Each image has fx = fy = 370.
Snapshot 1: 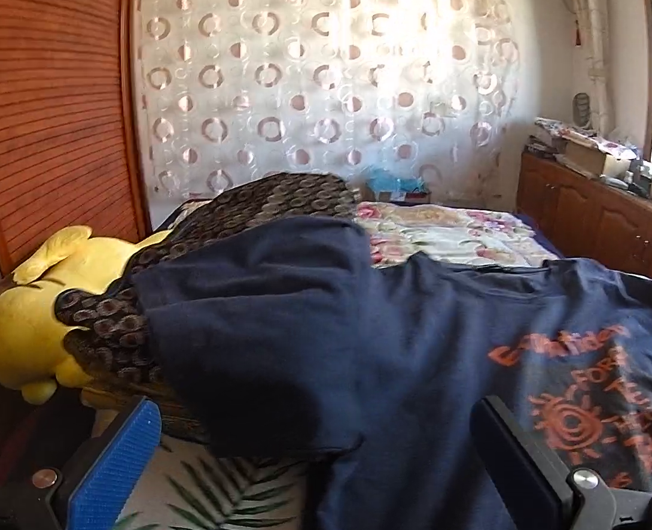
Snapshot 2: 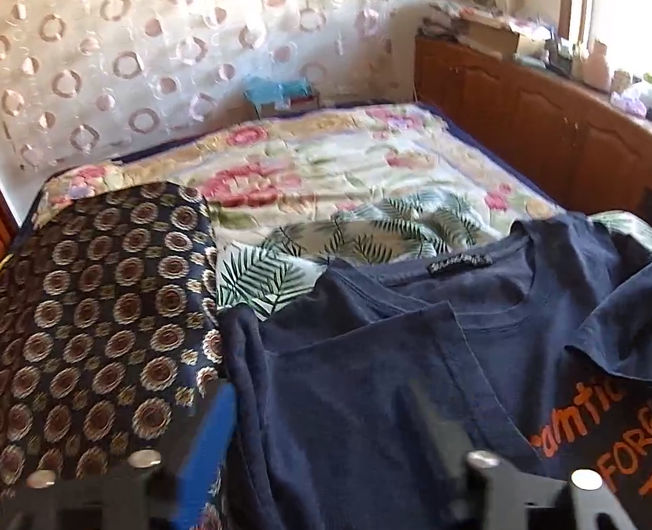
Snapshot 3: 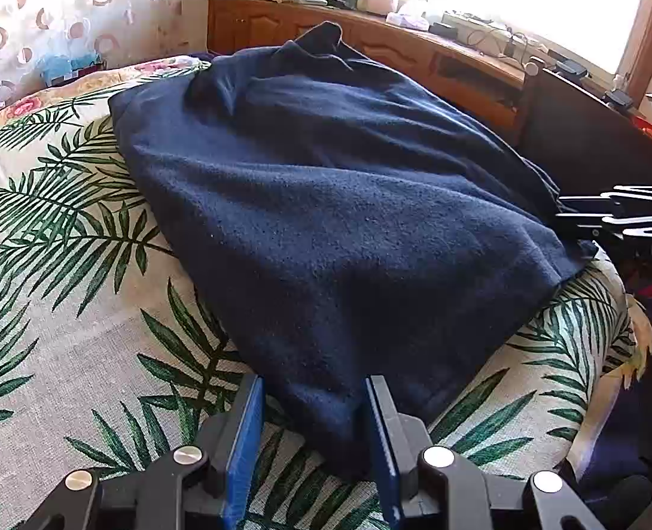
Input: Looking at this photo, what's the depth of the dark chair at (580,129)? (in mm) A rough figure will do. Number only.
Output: 615
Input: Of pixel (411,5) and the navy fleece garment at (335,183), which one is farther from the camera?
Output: pixel (411,5)
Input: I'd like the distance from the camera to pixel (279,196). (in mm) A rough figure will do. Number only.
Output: 163
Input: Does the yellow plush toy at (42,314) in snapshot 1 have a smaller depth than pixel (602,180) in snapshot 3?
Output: yes
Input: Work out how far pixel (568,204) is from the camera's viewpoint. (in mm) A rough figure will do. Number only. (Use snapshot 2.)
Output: 1315
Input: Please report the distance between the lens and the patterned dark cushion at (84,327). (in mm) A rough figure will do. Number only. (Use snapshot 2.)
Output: 142
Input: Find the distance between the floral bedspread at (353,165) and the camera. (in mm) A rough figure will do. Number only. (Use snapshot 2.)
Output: 997
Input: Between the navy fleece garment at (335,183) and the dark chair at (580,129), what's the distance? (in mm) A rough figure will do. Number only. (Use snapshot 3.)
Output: 747
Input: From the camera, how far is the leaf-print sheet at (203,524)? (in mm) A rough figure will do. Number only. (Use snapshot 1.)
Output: 160
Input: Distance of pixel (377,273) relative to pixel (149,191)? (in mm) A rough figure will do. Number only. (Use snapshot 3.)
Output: 127
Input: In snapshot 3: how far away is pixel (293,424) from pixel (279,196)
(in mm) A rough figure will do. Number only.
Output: 97
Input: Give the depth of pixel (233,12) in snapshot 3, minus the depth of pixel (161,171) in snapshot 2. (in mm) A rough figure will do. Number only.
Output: 631
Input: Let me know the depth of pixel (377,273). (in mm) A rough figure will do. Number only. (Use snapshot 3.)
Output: 141
